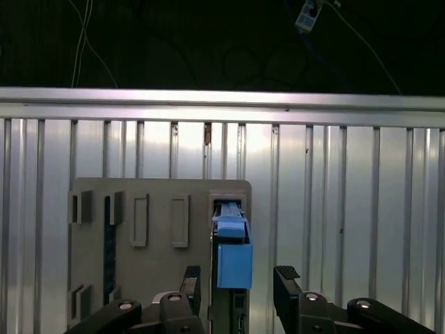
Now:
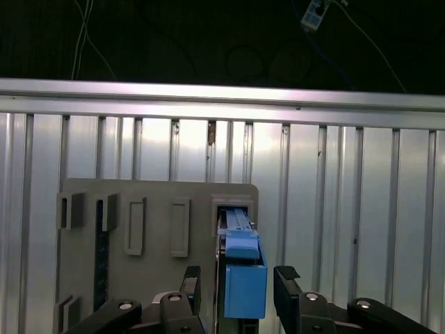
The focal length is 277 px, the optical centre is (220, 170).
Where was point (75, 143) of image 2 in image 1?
[83, 146]
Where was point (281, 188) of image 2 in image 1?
[272, 184]
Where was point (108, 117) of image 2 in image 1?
[112, 121]
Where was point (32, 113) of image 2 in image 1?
[43, 118]
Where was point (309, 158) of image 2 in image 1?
[297, 156]
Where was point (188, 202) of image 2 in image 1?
[187, 197]
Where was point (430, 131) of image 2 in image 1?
[408, 128]
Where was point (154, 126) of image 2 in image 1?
[154, 128]
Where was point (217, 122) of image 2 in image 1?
[213, 123]
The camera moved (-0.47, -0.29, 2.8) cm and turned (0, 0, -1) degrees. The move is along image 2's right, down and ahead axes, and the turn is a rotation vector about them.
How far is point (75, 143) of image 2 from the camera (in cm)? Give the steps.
Same point in image 1: (83, 146)
Lens distortion: small
With the camera's turn undone = (83, 146) rotated by (0, 0, 1) degrees = (83, 144)
Shift in x = 83 - 75 = 8 px, too small to triangulate
Depth by eye ≈ 29.9 cm
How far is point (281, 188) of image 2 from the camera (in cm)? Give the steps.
Same point in image 1: (272, 184)
Lens distortion: small
With the camera's turn undone = (272, 184) rotated by (0, 0, 1) degrees = (272, 185)
Shift in x = 272 - 281 = -9 px, too small to triangulate
Depth by eye ≈ 30.0 cm
